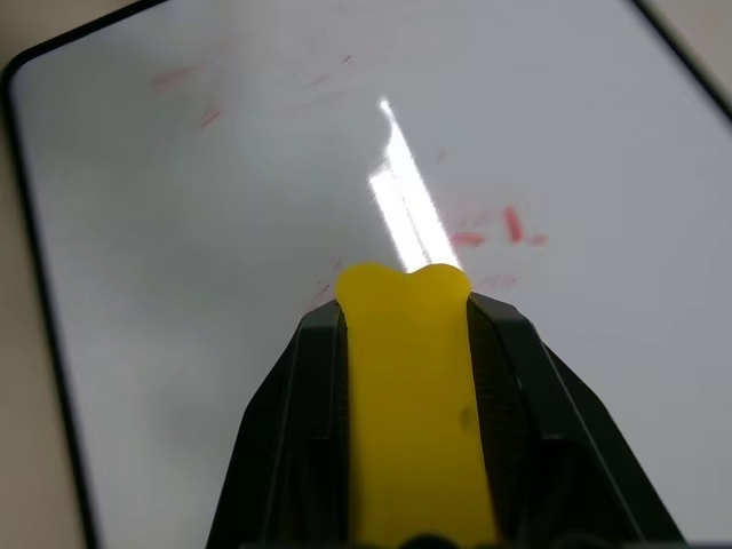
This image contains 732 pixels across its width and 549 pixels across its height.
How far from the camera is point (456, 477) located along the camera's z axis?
79mm

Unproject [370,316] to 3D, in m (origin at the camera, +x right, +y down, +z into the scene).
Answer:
(0.002, 0.009, 0.092)

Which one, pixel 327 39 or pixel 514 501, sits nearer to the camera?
pixel 514 501

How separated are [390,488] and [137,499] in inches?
2.81

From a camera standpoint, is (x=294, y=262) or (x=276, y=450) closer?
(x=276, y=450)

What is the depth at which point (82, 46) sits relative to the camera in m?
0.148

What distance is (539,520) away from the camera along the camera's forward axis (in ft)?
0.217

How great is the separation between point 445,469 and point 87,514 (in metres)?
0.095

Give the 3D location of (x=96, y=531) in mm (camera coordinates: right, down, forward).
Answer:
(-66, 64, 111)

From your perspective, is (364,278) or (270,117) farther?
(270,117)

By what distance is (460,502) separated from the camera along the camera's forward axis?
0.077m

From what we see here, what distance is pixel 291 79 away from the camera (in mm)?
138

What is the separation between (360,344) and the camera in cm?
8.9

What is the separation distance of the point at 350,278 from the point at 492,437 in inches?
1.64

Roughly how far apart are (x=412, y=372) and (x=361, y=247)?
1.81 inches

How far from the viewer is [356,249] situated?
0.123 m

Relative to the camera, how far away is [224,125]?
5.38 inches
